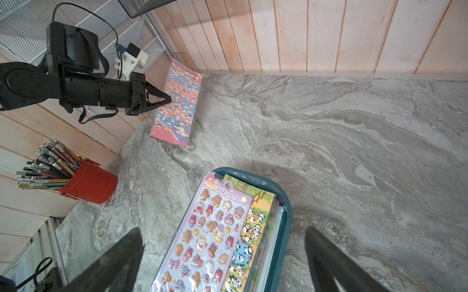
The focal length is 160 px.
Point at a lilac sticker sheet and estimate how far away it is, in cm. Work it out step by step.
Pixel: (194, 267)
Endpoints: (178, 230), (232, 255)
Span in pixels = sqrt((232 - 178)^2 + (255 - 230)^2) = 60 px
Real span: about 9.3 cm
Distance = focal length * real span / span in pixels = 160 * 9.3 / 60 = 24.8 cm
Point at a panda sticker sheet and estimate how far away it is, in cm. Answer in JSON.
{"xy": [264, 199], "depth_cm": 26.5}
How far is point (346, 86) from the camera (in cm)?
37.1
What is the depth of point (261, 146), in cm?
38.2
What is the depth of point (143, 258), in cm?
8.4
